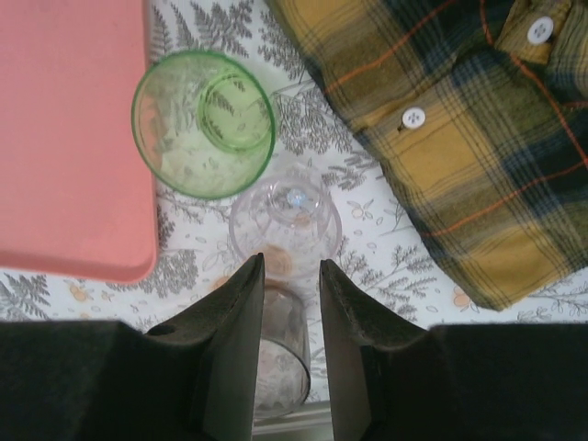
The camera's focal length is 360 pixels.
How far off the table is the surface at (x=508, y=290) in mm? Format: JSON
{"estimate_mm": 36}
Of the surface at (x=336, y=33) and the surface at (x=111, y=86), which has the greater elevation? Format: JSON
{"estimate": "surface at (x=336, y=33)"}
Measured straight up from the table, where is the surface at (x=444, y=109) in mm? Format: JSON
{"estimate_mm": 36}
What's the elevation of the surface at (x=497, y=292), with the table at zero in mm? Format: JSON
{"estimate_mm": 35}
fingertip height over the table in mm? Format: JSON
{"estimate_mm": 124}
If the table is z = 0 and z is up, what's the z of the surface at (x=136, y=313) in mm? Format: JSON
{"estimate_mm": 0}
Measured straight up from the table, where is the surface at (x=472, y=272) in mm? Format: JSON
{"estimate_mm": 28}
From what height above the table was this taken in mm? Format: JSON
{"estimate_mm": 254}
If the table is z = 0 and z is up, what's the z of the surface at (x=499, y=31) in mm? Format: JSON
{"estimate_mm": 32}
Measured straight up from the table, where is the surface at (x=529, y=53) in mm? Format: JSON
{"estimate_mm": 32}
